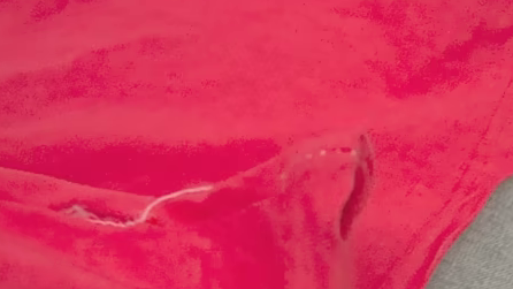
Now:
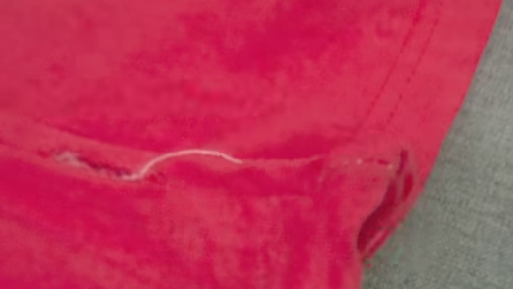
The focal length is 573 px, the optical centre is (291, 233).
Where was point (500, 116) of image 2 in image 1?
out of view
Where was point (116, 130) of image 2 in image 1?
[335, 116]
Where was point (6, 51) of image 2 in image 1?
[261, 68]
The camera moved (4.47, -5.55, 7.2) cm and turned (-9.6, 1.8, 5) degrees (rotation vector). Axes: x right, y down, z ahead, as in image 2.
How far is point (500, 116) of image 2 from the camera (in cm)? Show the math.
In image 1: out of view, so can't triangulate
Depth by eye ≈ 13.7 cm
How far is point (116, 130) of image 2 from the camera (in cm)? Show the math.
In image 1: (335, 116)
Lens distortion: small
Without the rotation = (335, 116) rotated by (9.6, -1.8, -5) degrees = (303, 9)
Parallax in x = 303 - 116 = 187 px
Pixels from centre = 303 - 291 = 12 px
Depth = (focal length · move right - pixels from centre · move ahead) / parallax = (573 · 4.47 - 12 · 7.2) / 187 = (2561.31 - 86.4) / 187 = 2474.91 / 187 = 13.2 cm
